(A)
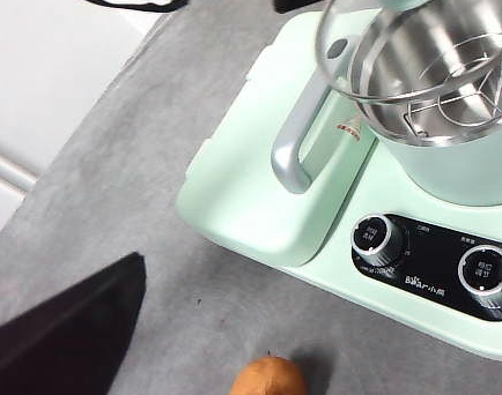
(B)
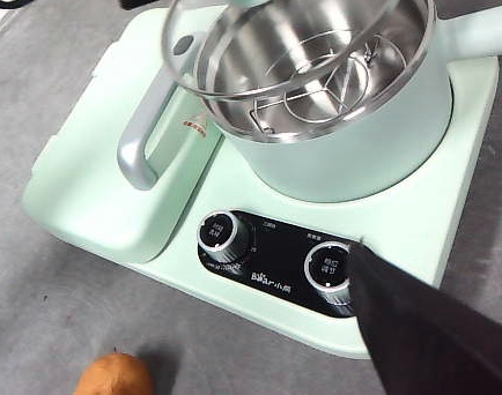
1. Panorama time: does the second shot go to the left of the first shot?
no
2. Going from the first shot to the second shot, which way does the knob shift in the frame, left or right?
left
